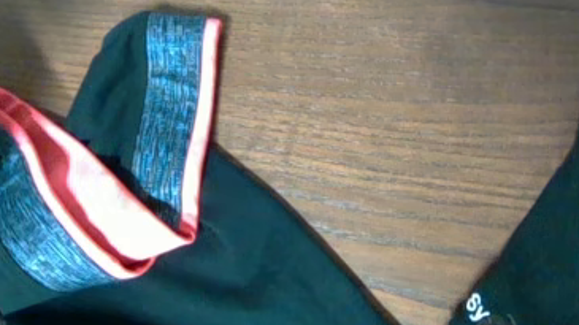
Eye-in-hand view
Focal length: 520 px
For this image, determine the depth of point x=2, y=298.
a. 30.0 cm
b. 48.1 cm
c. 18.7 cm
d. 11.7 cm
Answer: a
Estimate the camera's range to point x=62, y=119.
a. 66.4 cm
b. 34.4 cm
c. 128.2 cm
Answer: b
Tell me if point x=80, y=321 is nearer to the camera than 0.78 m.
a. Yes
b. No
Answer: a
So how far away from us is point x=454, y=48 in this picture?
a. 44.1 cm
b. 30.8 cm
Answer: b
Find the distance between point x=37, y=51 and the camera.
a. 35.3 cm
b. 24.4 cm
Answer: a
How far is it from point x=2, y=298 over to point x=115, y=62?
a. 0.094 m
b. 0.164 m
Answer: b
